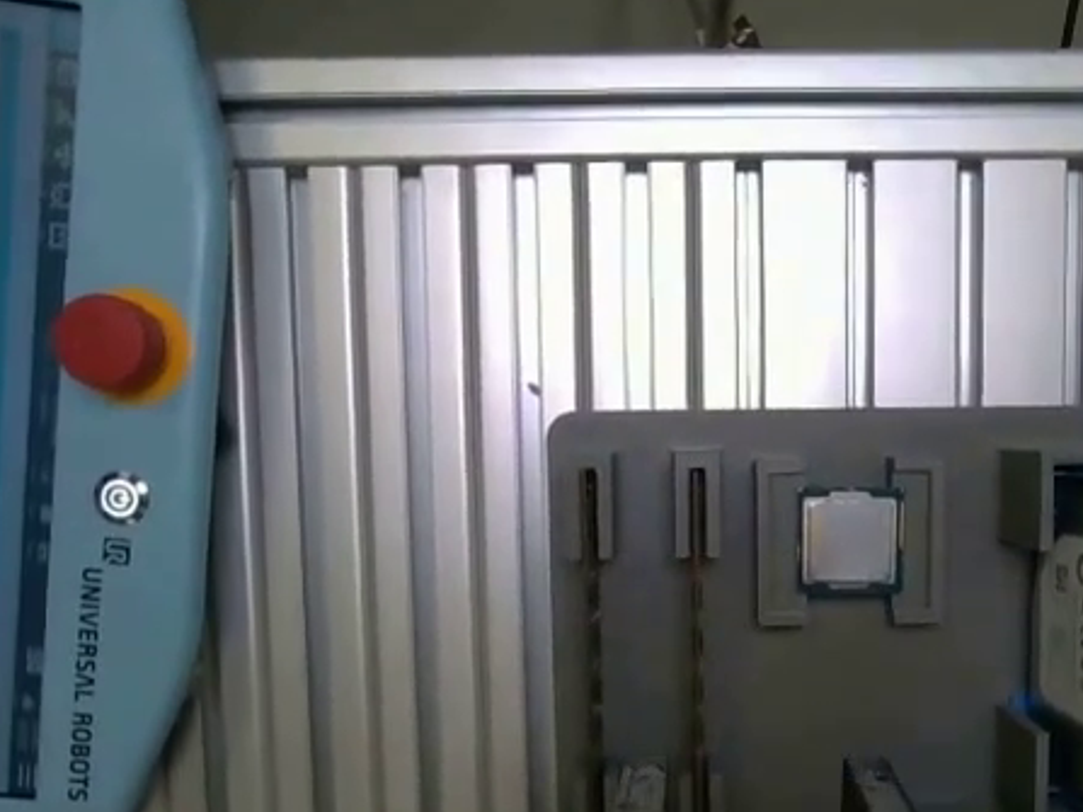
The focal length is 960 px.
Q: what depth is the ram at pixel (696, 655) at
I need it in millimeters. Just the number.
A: 339
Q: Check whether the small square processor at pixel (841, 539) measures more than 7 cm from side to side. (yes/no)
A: No
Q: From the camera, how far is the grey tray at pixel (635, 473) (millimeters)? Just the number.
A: 336
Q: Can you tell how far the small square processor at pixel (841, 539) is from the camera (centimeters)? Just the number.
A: 33.0
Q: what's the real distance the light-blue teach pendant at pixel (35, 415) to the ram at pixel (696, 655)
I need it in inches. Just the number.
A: 9.2
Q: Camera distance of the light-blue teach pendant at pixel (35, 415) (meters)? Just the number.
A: 0.312
